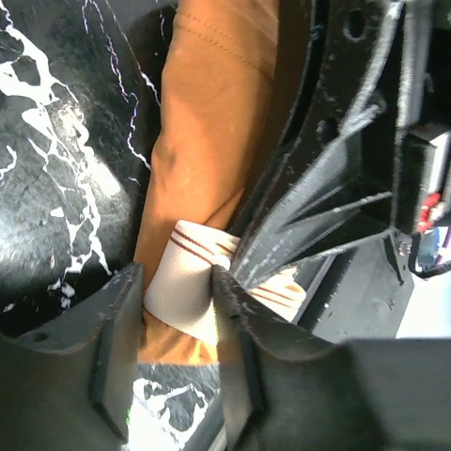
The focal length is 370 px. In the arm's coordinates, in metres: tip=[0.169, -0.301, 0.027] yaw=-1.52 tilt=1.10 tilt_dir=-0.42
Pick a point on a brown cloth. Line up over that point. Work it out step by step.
Brown cloth: at (218, 70)
Spot straight below the gripper: (179, 276)
Error right in the picture ≈ 0.011 m
Error up in the picture ≈ 0.086 m
Picture right, in the arm's axes = (cos(yaw), sin(yaw)) = (cos(-1.52), sin(-1.52)) = (0.051, -0.999)
Picture up, in the arm's axes = (-sin(yaw), cos(yaw)) = (0.999, 0.051)
Move = error right · picture right + error up · picture up = 0.011 · (0.051, -0.999) + 0.086 · (0.999, 0.051) = (0.086, -0.007) m
New position = tip + move = (0.169, -0.301) + (0.086, -0.007) = (0.255, -0.308) m
Length of the move = √(0.086² + (-0.007)²) = 0.086 m
Lined up before the move (within 0.02 m)? 0.086 ≥ 0.02, so no
